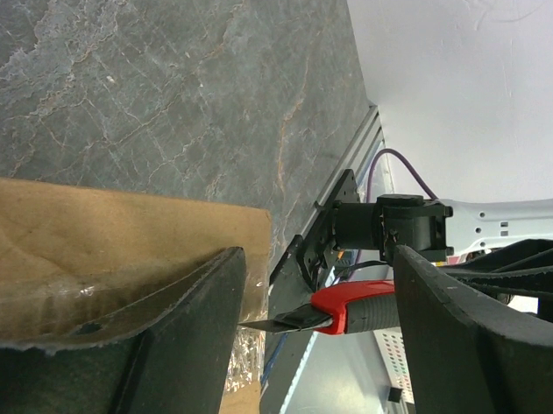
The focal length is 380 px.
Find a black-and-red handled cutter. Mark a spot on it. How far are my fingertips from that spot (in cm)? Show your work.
Where the fingertips would meet: pixel (314, 252), depth ≈ 14.9 cm
Black-and-red handled cutter: pixel (350, 308), depth ≈ 16.2 cm
Ahead = object depth - fingertip depth = 16.2 - 14.9 = 1.3 cm
Right of the fingertips ≈ 1.5 cm
Down from the fingertips ≈ 2.6 cm
Straight-line distance = √(ahead² + right² + down²) = √(1.3² + 1.5² + 2.6²) = 3.3 cm
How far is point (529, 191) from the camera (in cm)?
72.3
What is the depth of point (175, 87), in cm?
27.5
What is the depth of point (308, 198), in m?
0.466
